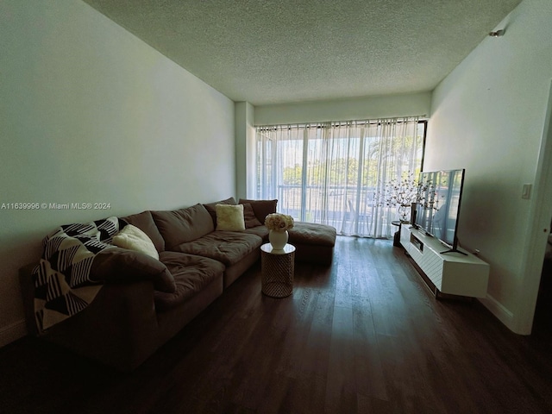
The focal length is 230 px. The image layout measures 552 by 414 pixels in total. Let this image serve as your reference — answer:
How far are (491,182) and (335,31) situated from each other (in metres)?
2.10

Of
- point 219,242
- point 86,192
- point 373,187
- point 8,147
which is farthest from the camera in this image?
point 373,187

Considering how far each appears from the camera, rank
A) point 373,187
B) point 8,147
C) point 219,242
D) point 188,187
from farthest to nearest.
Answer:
point 373,187 > point 188,187 > point 219,242 > point 8,147

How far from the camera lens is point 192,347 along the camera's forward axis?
160 centimetres

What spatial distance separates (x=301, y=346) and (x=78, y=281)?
57.7 inches

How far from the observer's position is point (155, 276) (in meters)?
1.39

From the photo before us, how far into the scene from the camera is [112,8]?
1.95 meters

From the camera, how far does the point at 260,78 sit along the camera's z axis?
10.9 ft

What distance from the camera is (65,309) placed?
1.36 metres

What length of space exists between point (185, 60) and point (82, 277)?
108 inches

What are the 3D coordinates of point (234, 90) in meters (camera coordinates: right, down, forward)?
(-0.72, -2.00, 3.87)

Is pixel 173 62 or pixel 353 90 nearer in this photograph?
pixel 173 62

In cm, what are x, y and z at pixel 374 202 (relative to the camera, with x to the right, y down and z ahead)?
(187, -9, 428)

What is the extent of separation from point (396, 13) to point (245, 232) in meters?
2.85

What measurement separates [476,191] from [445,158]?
98 cm

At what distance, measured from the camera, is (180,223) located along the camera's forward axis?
272 cm

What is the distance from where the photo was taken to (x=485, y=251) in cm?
221

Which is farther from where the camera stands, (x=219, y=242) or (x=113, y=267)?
(x=219, y=242)

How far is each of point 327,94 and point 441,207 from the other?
267cm

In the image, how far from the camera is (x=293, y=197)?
15.7 ft

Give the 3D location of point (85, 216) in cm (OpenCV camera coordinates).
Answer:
(-167, 8, 199)

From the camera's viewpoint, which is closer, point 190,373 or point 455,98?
point 190,373

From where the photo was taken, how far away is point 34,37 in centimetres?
159
